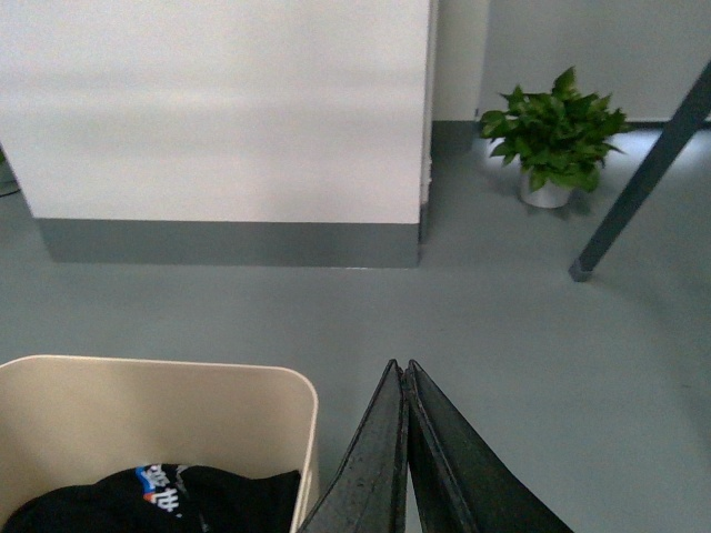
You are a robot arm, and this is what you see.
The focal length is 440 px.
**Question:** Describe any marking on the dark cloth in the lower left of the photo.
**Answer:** It has a small printed design with white characters and some blue and red.

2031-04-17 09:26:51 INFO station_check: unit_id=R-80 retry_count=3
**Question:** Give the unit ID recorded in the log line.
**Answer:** The unit ID in the log line is R-80.

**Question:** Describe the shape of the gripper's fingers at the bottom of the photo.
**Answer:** They are long and taper to narrow tips that come together.

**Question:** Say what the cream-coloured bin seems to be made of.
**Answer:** Smooth plastic

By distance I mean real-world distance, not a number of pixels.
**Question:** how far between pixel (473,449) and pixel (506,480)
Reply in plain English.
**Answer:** distance from pixel (473,449) to pixel (506,480) is roughly 0.3 inches

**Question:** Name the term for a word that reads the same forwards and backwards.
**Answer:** A palindrome

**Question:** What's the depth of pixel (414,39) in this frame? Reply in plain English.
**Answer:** Measured from the camera, pixel (414,39) is 29.3 inches away.

